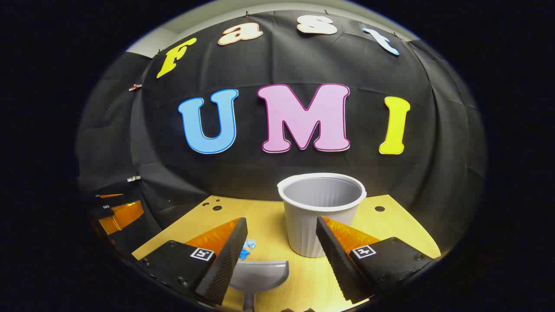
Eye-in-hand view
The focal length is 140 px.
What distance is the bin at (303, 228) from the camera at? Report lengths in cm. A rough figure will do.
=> Its depth is about 28 centimetres.
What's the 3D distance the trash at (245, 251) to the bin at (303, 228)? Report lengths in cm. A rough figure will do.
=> Around 26 centimetres.
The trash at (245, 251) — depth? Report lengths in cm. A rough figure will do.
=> Depth: 36 centimetres.
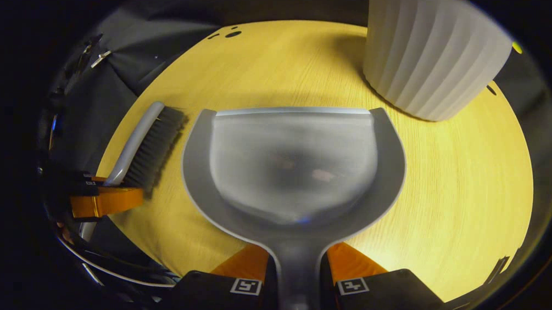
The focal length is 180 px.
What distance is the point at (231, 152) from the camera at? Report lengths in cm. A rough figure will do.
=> Its depth is about 18 centimetres.
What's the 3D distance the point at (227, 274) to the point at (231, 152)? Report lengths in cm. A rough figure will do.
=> Around 13 centimetres.
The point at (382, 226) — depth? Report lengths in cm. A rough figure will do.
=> Depth: 14 centimetres.
